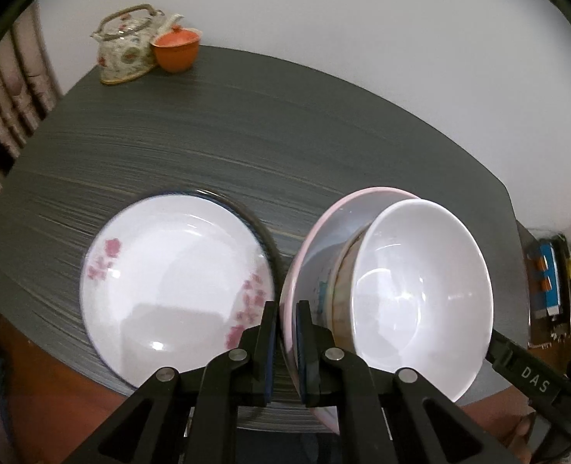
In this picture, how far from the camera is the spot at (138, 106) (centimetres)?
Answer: 27.1 cm
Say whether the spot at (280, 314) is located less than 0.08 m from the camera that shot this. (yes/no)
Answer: No
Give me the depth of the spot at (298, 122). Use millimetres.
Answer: 325 mm
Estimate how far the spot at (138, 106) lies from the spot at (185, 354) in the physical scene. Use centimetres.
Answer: 33.5 cm
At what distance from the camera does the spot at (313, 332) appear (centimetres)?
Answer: 8.8 cm
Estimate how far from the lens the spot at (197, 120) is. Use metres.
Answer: 0.283 m
